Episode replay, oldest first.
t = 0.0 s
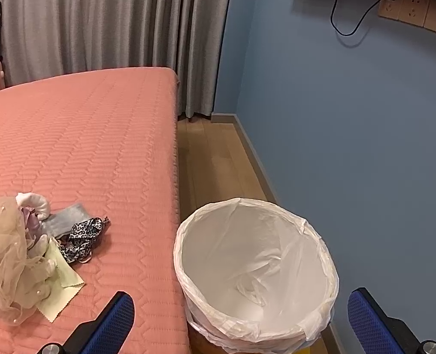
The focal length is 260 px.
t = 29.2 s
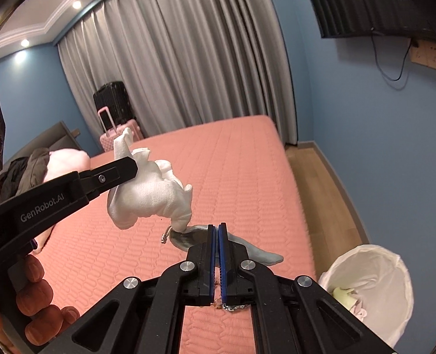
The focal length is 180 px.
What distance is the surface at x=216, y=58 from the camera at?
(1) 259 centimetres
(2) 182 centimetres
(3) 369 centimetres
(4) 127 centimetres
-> (4) 127 centimetres
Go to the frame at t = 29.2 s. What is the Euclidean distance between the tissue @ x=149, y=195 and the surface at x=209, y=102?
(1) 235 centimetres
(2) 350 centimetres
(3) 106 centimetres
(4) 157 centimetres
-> (4) 157 centimetres
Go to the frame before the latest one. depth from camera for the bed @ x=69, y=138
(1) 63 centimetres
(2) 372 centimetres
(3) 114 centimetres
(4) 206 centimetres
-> (1) 63 centimetres
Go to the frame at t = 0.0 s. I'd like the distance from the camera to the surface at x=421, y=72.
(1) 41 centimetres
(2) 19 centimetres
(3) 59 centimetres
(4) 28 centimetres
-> (1) 41 centimetres
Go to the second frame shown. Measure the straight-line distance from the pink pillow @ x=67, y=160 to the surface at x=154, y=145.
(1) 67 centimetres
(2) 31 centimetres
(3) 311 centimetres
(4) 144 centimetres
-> (1) 67 centimetres
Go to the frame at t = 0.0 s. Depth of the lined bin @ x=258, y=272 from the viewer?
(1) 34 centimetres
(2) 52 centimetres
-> (2) 52 centimetres
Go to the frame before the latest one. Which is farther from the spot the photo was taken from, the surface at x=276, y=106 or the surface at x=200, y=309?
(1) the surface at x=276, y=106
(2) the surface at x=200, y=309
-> (1) the surface at x=276, y=106
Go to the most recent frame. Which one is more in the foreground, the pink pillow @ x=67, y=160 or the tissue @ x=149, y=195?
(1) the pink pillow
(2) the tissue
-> (2) the tissue
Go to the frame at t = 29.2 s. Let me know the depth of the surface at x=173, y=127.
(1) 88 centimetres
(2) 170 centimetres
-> (2) 170 centimetres
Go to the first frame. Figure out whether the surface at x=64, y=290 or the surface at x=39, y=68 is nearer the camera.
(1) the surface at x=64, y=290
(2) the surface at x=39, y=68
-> (1) the surface at x=64, y=290
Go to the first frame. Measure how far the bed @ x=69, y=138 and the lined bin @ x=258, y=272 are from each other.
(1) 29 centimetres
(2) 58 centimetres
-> (2) 58 centimetres
